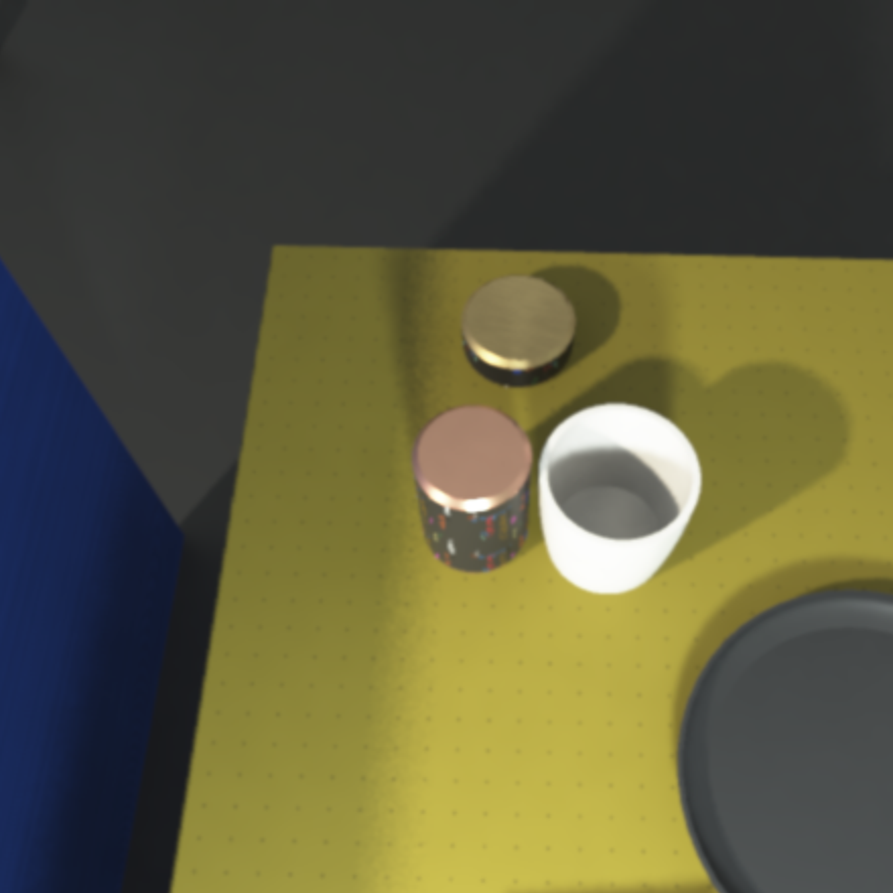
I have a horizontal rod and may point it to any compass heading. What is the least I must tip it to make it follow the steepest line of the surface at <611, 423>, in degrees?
approx. 88 degrees
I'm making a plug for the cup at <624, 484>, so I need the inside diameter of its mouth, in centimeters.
approx. 9 cm
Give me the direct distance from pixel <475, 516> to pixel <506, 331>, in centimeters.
approx. 19 cm
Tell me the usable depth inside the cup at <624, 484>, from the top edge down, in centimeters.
approx. 9 cm
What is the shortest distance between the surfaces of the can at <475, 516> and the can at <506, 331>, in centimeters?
approx. 8 cm
